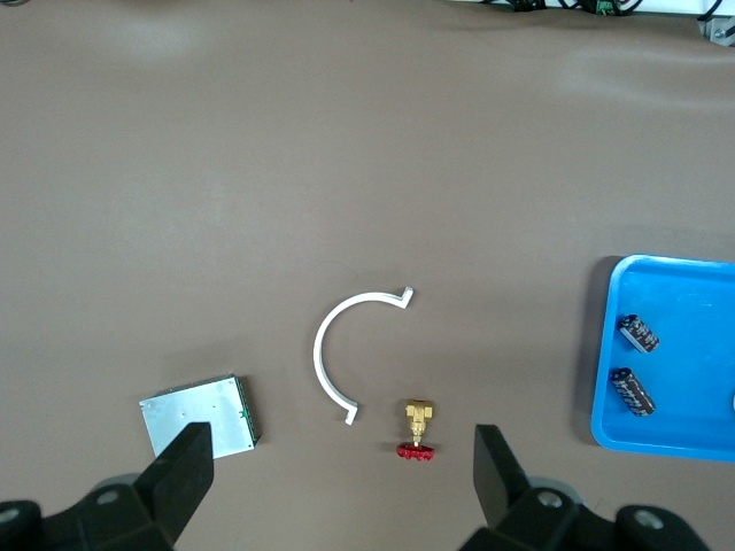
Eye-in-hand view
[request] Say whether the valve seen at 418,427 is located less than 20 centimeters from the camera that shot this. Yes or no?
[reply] no
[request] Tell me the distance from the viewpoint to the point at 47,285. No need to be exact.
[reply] about 60 centimeters
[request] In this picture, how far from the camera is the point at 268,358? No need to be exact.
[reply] about 61 centimeters
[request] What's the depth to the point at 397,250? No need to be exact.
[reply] about 60 centimeters
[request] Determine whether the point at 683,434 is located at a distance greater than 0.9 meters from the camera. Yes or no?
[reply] no
